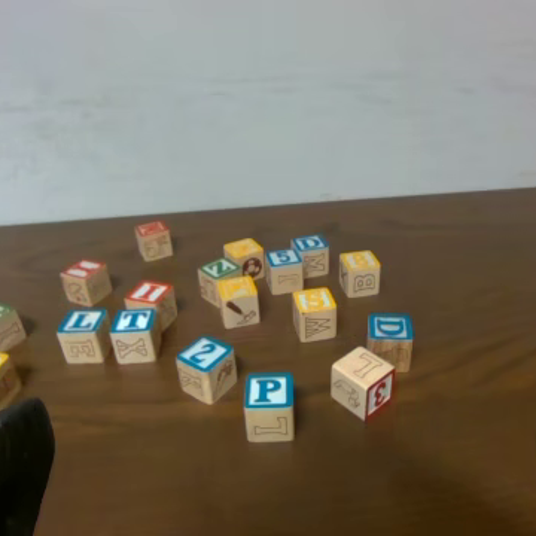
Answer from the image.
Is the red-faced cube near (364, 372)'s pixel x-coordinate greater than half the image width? Yes
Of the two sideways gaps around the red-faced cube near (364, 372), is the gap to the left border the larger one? Yes
